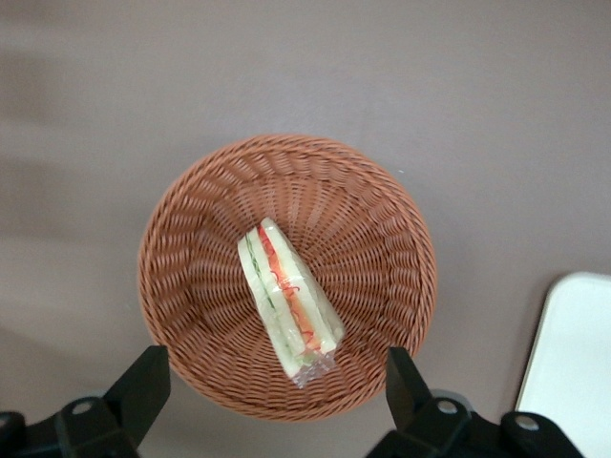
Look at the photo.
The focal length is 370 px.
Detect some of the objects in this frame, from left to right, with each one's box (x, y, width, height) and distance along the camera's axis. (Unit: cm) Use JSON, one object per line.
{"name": "brown wicker basket", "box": [138, 135, 298, 286], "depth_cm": 39.3}
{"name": "wrapped sandwich", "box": [238, 219, 107, 168], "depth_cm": 30.4}
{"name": "white plastic tray", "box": [516, 273, 95, 185], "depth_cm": 43.1}

